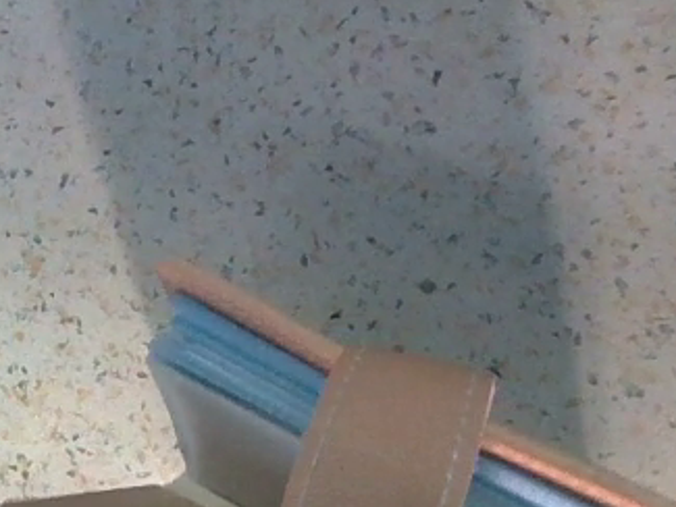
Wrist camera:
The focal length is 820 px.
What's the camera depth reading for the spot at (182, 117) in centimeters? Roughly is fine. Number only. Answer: 21
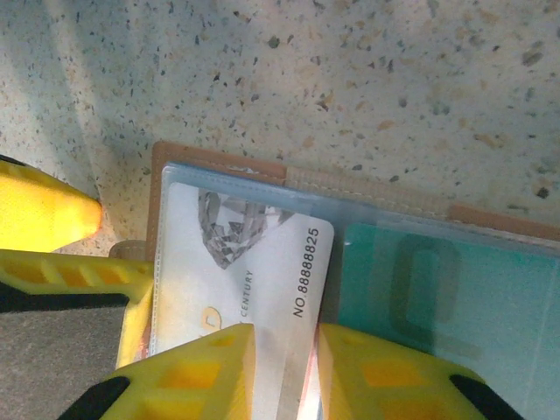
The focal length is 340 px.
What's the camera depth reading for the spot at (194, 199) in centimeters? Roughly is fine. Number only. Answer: 10
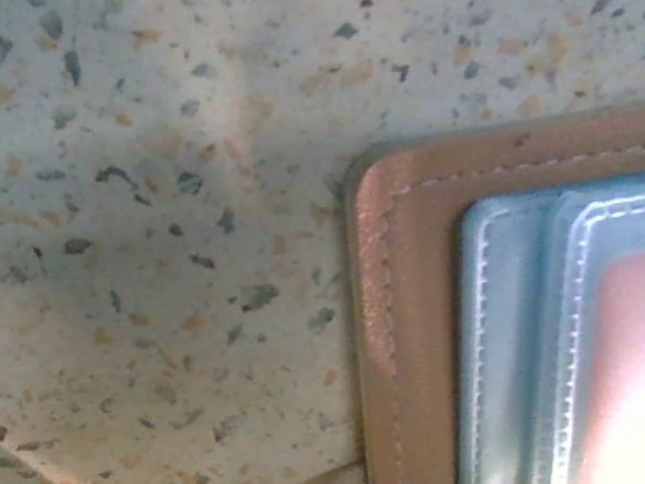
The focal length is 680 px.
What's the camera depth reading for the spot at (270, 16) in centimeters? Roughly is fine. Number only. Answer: 7
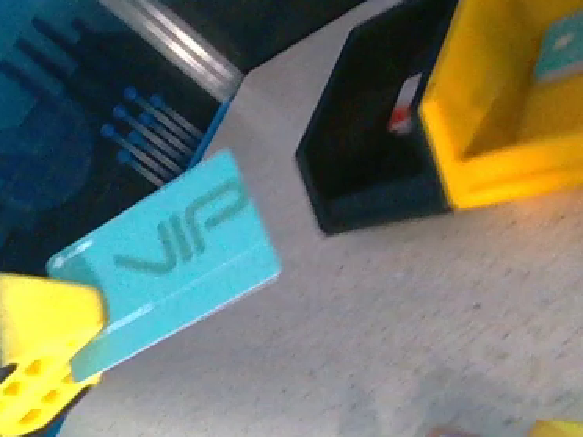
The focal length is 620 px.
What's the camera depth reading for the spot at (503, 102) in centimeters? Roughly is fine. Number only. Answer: 42
